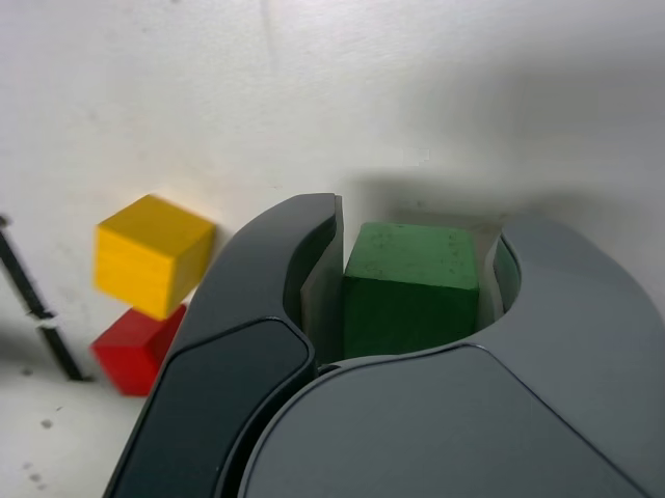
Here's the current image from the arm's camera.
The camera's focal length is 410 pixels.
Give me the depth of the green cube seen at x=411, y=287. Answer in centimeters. about 11.2 centimeters
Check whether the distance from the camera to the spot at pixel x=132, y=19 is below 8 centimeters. no
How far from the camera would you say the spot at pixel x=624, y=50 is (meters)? about 0.140 meters
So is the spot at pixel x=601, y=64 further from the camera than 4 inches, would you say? yes
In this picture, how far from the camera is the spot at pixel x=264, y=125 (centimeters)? about 18.5 centimeters
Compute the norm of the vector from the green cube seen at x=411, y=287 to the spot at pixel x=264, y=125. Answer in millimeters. about 113 millimeters
